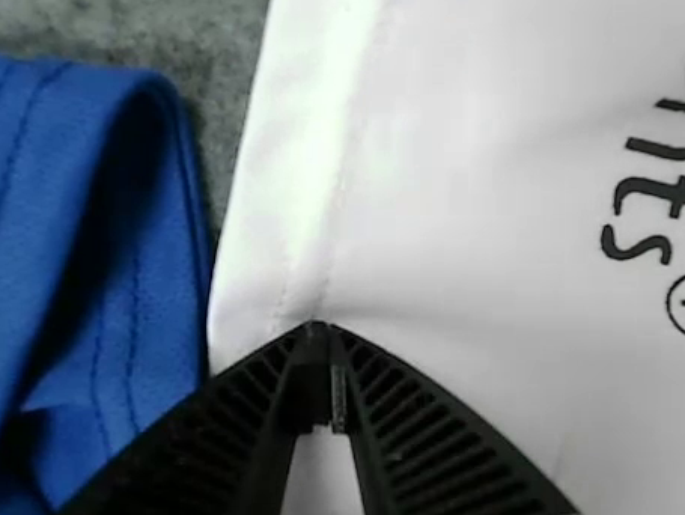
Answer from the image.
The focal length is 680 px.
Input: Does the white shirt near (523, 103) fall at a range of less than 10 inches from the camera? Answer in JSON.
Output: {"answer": true}
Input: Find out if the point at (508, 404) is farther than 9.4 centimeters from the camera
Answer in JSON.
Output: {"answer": true}
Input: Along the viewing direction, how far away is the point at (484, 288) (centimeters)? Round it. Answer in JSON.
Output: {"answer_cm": 12}
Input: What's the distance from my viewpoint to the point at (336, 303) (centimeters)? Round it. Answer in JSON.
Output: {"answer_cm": 12}
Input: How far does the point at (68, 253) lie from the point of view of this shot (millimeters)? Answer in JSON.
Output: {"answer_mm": 105}
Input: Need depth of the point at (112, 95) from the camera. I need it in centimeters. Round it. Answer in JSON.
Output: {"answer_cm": 10}
